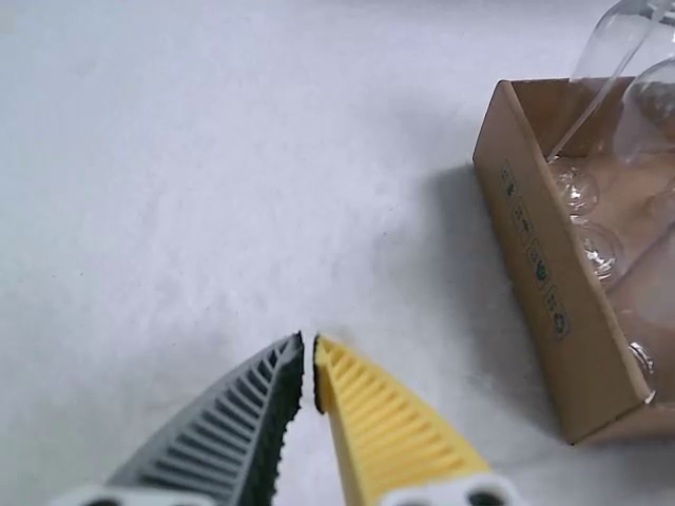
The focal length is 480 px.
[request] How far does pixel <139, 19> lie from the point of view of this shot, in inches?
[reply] 15.4
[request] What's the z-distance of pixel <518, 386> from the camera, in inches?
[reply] 8.4
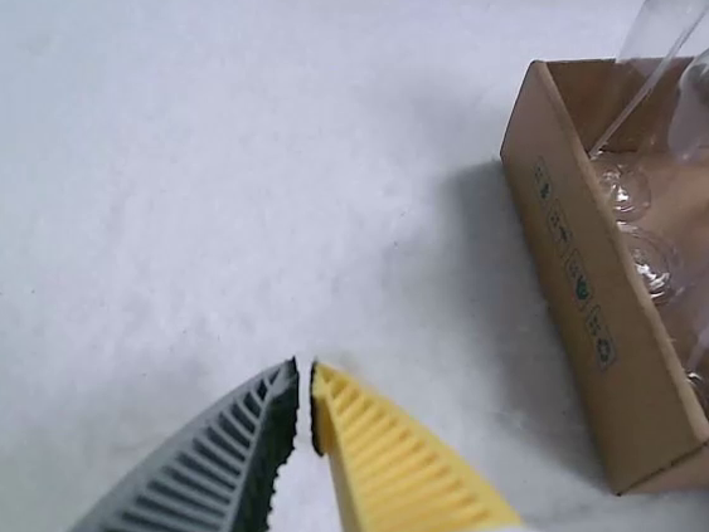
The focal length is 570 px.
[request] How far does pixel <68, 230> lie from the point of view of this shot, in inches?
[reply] 9.8
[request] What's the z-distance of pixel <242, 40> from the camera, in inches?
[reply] 13.2
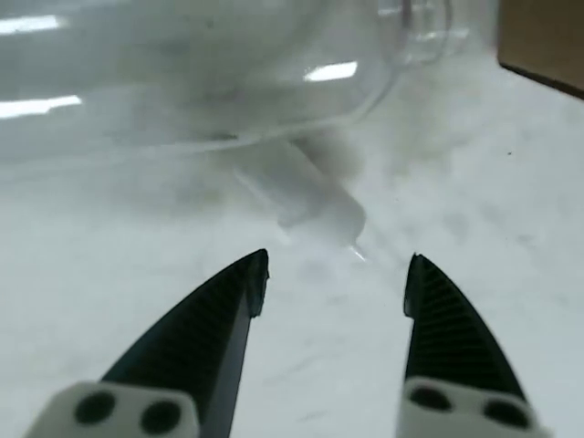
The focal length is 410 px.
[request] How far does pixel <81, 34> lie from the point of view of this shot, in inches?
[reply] 4.3
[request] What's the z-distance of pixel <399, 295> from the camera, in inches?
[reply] 7.5
